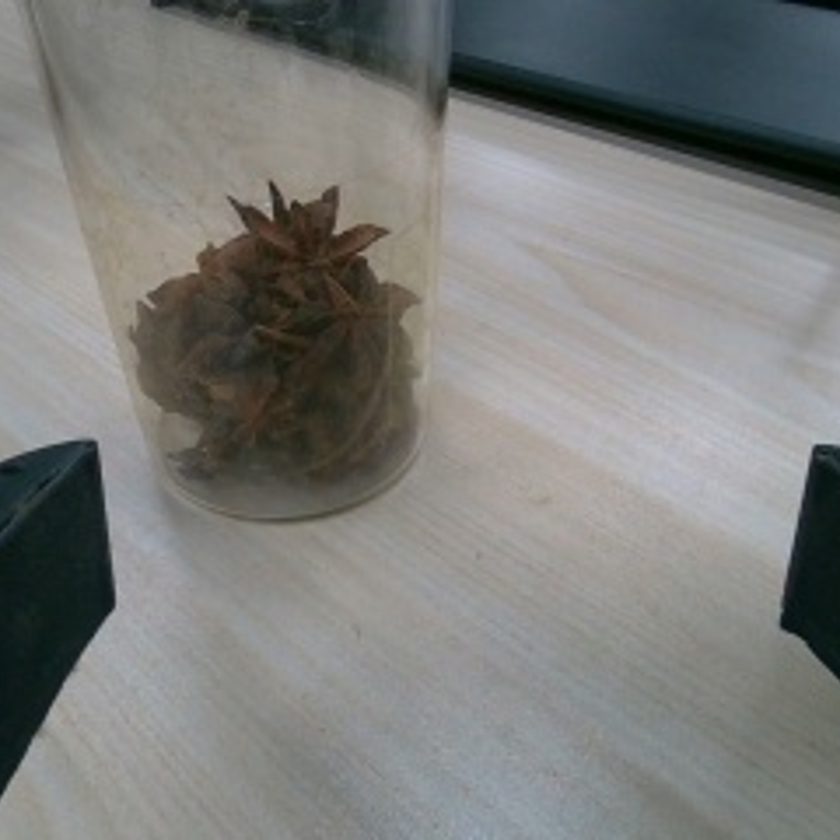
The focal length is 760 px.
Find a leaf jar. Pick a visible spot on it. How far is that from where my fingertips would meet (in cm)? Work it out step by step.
Where the fingertips would meet: pixel (433, 479), depth ≈ 11.2 cm
Leaf jar: pixel (246, 113), depth ≈ 10.6 cm
Forward = object depth - fingertip depth = 10.6 - 11.2 = -0.6 cm
Right of the fingertips ≈ -2.6 cm
Down from the fingertips ≈ -5.1 cm
Total distance = √(forward² + right² + down²) = √((-0.6)² + (-2.6)² + (-5.1)²) = 5.8 cm
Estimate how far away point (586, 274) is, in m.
0.225
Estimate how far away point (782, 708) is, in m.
0.130
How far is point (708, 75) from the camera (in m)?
0.324
